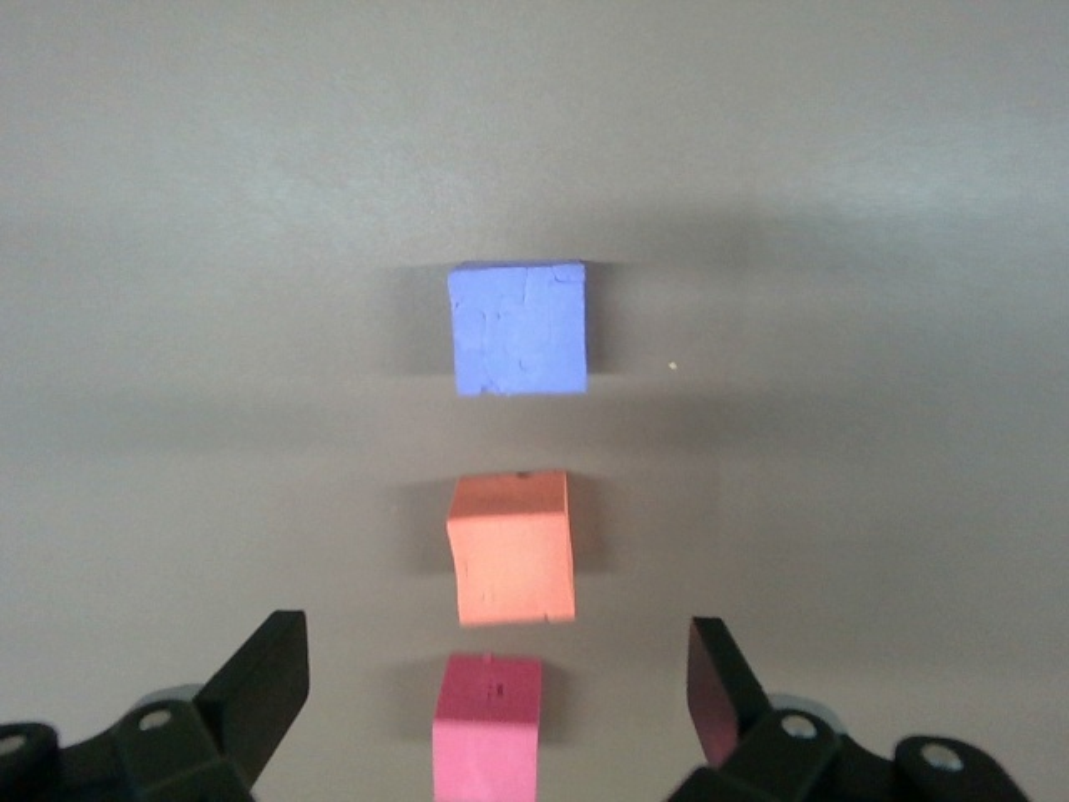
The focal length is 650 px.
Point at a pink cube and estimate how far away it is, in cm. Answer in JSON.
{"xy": [485, 739], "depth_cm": 36.1}
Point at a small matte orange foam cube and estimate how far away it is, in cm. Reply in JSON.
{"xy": [510, 533], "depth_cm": 32.0}
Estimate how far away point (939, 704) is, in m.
0.414
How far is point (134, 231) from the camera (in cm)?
34.3
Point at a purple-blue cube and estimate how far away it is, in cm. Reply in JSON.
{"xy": [518, 313], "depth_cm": 29.4}
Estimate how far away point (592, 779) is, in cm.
43.9
